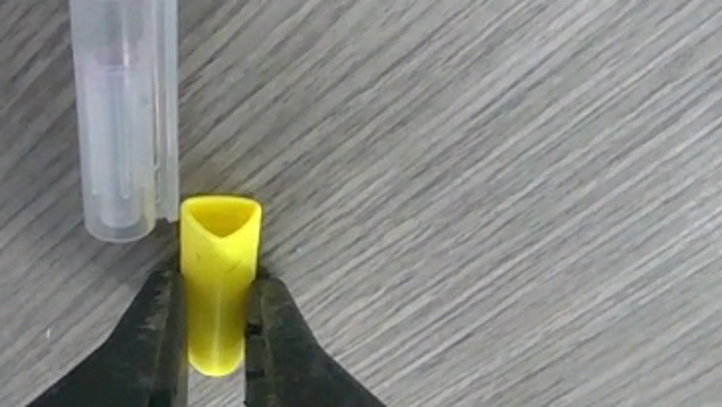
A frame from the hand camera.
- I'd like the distance from the camera to the surface at column 36, row 131.
- 5.0 inches.
- Distance of the surface at column 679, row 386 from the lens?
- 7.1 inches.
- The surface at column 374, row 319 is how far from the camera?
- 6.2 inches.
- I'd like the distance from the camera to the surface at column 631, row 344.
- 6.7 inches.
- distance from camera to the surface at column 242, row 281?
- 5.4 inches.
- Would you say the surface at column 380, row 182 sits under 12 inches away from the camera?
- Yes.
